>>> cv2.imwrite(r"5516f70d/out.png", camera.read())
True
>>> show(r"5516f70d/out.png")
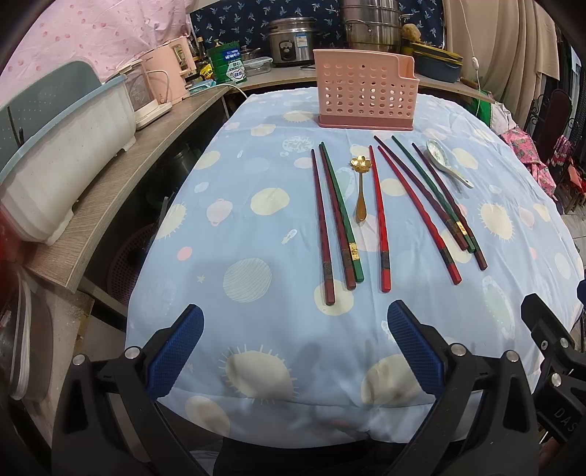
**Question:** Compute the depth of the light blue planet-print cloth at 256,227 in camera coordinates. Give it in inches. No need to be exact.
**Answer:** 10 inches

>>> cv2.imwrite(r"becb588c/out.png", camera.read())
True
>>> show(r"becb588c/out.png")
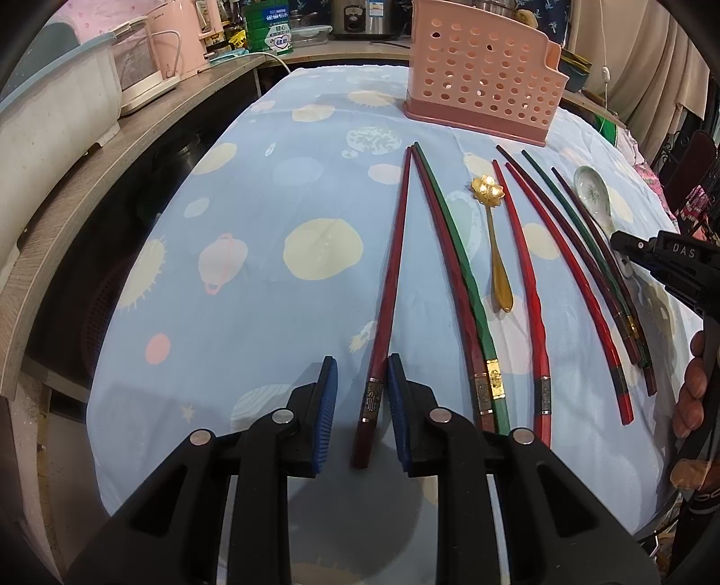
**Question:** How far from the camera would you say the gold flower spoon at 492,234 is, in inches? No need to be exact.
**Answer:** 7 inches

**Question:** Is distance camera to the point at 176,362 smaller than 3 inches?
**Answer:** No

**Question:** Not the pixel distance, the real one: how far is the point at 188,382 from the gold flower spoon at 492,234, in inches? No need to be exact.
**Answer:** 8 inches

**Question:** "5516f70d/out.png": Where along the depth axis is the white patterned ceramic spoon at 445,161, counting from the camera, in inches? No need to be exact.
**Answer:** 11 inches

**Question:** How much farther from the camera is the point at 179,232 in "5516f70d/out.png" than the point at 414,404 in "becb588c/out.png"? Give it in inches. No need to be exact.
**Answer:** 7 inches

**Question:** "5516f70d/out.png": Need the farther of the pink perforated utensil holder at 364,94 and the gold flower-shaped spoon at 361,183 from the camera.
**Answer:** The pink perforated utensil holder

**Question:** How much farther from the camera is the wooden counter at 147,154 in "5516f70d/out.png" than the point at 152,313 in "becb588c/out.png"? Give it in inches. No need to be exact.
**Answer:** 8 inches

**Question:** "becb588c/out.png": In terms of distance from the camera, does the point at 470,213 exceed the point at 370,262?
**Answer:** Yes

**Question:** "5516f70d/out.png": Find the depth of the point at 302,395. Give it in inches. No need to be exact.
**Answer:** 5 inches

